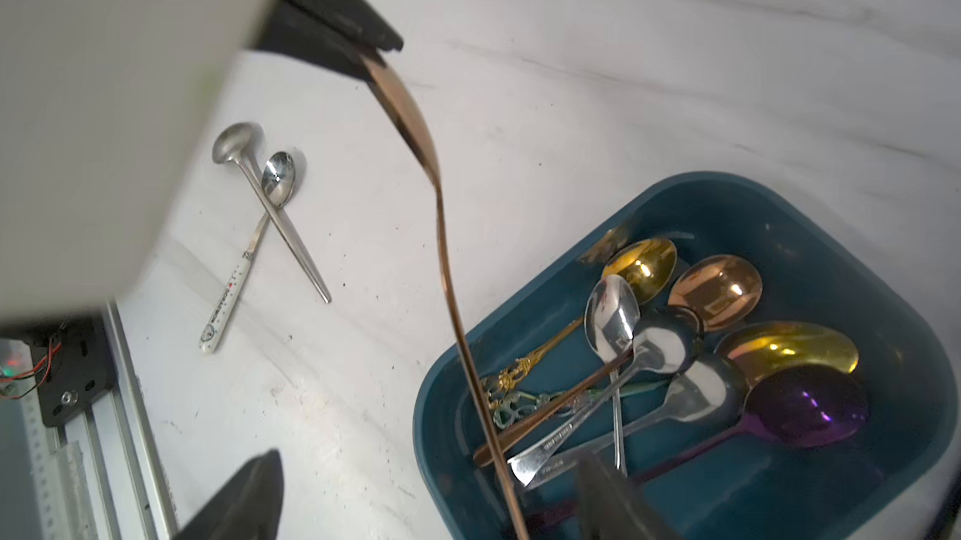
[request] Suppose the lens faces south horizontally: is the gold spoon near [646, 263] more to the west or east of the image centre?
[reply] west
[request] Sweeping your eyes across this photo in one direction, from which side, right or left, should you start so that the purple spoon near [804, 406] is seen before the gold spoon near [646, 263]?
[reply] right
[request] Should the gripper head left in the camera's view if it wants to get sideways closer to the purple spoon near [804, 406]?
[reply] no
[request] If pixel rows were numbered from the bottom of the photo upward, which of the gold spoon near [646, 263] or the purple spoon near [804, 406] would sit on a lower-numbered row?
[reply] the purple spoon
